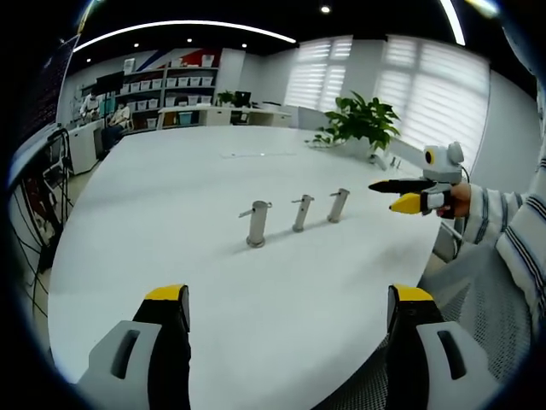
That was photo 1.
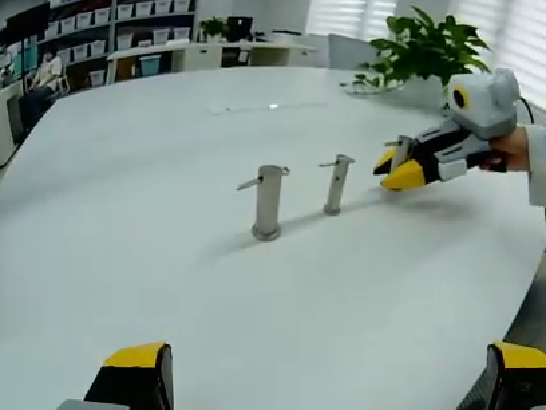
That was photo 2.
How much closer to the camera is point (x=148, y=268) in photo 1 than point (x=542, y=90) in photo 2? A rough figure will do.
1.16 meters.

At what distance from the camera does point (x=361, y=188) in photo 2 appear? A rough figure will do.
0.34 meters.

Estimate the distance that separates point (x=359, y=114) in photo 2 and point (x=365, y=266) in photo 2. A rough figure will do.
0.49 meters.

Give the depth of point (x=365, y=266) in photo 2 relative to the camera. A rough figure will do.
0.23 meters.

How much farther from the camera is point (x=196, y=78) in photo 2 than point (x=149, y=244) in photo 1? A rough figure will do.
0.68 meters.

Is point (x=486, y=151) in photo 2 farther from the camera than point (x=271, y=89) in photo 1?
No.

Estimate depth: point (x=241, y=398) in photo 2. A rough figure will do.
0.14 meters.

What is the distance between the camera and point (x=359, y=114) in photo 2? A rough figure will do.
0.62 meters.

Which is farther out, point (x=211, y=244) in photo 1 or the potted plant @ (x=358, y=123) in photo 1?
The potted plant @ (x=358, y=123) in photo 1.

